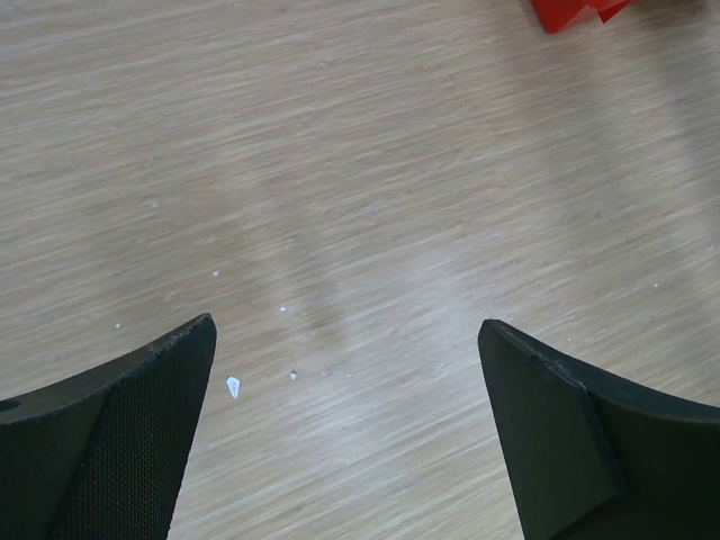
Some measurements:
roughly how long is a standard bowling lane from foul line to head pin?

It's 60 feet, or about 18.3 m.

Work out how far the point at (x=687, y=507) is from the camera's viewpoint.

6.3 centimetres

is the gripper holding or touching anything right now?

Nothing, the fingers are open and empty

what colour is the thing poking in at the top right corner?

It's bright red.

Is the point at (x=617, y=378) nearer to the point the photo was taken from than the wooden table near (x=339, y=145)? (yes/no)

yes

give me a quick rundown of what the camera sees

Two dark gripper fingers come in from the bottom corners over a light wood-grain surface. A few small pale specks are scattered on it, mostly left of centre, and part of an object is cut off at the top right edge.

